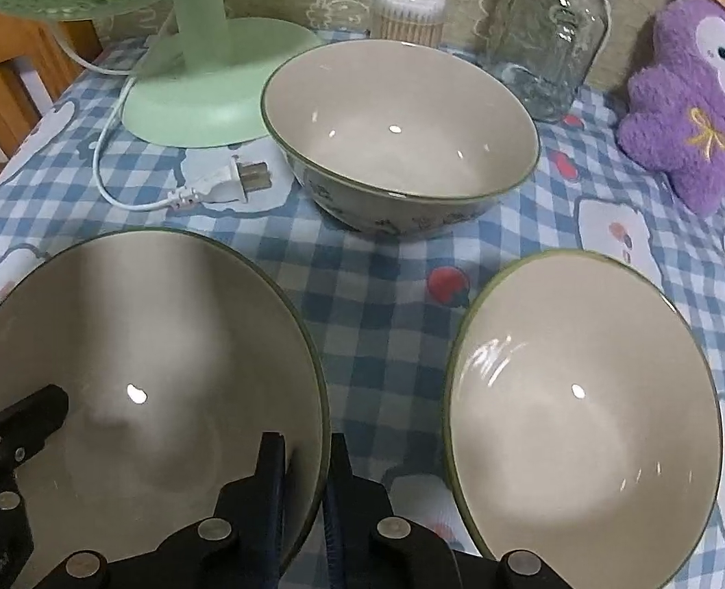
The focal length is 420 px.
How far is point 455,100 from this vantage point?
0.211m

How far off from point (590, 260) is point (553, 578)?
11.9cm

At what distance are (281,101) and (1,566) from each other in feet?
0.656

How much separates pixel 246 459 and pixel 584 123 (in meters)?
0.362

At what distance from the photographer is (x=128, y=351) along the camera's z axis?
139 mm

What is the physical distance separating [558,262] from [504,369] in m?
0.044

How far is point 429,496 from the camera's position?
16.2cm

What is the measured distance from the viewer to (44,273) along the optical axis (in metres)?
0.116

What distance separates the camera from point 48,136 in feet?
0.823

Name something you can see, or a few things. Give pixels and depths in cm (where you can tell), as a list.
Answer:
- green desk fan (206, 88): 25.2 cm
- glass jar (549, 27)
- cotton swab tub (406, 12): 25.4 cm
- blue checked tablecloth (371, 295): 20.7 cm
- purple plush toy (707, 88)

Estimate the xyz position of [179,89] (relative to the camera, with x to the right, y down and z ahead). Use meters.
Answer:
(-0.122, -0.148, 0.252)

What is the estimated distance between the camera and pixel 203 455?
13.6 centimetres

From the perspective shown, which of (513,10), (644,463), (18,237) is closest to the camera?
(644,463)

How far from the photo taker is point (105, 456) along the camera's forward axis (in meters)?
0.129

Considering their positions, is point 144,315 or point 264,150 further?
point 264,150

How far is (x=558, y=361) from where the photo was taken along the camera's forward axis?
0.518ft

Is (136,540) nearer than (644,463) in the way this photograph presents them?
Yes

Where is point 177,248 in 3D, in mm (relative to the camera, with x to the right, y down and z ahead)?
(-59, -16, 127)
